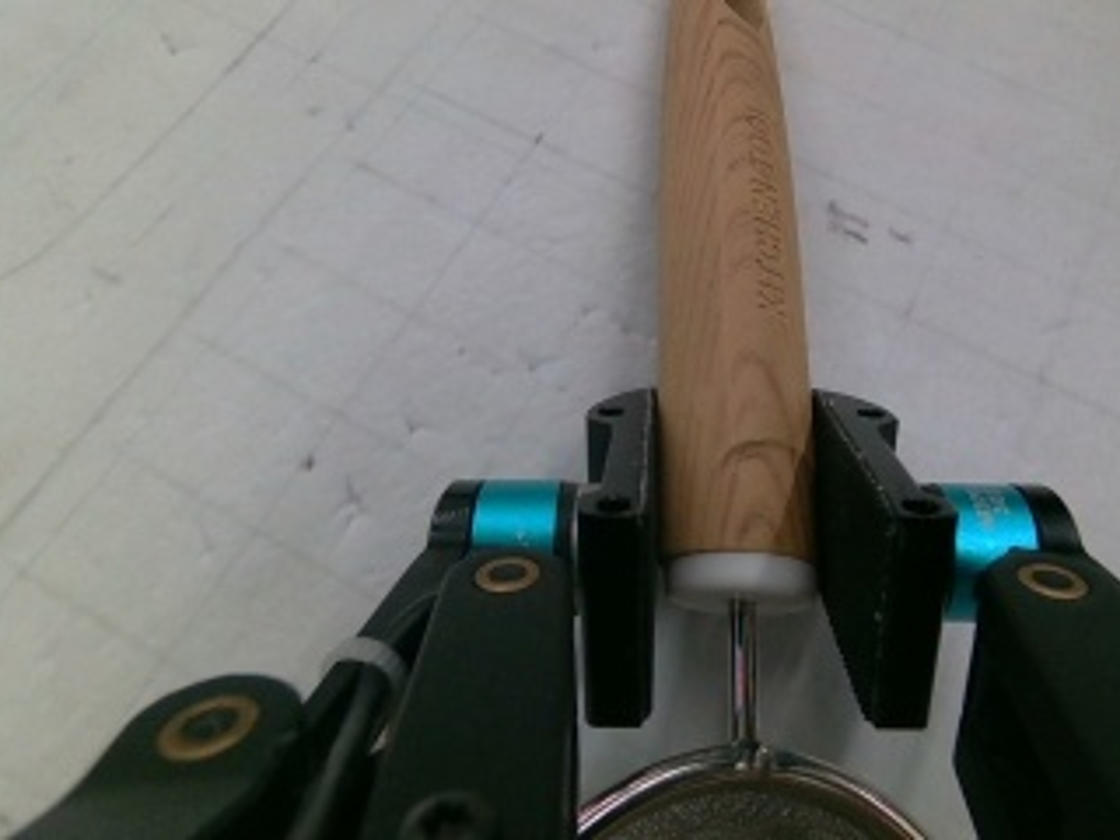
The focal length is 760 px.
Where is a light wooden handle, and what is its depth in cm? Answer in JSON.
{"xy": [736, 379], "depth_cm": 8.6}
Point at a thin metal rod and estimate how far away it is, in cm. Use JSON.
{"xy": [740, 607], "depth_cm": 8.1}
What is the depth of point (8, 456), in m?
0.108
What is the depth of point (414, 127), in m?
0.133
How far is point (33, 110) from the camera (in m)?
0.129
